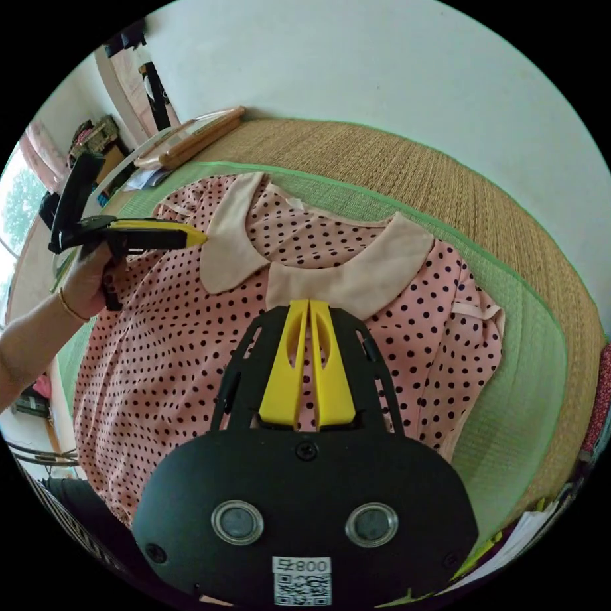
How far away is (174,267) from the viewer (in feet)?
0.830

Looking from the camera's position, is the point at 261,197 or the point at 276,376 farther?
the point at 261,197

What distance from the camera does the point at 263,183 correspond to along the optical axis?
28.2cm

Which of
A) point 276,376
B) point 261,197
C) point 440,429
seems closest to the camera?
point 276,376

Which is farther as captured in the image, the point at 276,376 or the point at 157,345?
the point at 157,345

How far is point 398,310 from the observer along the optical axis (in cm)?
18.3

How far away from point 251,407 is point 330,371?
35 millimetres

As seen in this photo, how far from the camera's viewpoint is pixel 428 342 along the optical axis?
162 mm

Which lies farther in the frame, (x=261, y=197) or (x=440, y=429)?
(x=261, y=197)

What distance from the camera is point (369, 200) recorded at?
0.825ft

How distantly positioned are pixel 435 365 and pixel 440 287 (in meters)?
0.085

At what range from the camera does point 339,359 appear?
0.079 m

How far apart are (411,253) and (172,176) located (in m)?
0.637

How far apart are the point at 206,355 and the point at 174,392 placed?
0.077m

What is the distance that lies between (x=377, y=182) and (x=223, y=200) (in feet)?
0.878

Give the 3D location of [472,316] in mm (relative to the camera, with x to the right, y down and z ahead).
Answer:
(183, 11, 154)

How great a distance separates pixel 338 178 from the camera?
11.04 inches

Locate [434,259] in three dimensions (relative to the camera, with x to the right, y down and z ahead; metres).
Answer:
(0.149, -0.055, 0.183)

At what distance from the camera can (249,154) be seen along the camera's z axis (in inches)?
13.85

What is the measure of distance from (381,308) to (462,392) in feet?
0.423

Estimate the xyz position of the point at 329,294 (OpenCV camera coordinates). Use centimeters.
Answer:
(2.6, -1.3, 20.5)

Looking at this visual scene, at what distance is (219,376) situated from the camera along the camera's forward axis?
17.0 cm

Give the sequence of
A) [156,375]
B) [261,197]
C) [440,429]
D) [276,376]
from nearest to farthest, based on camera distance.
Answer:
[276,376]
[440,429]
[156,375]
[261,197]
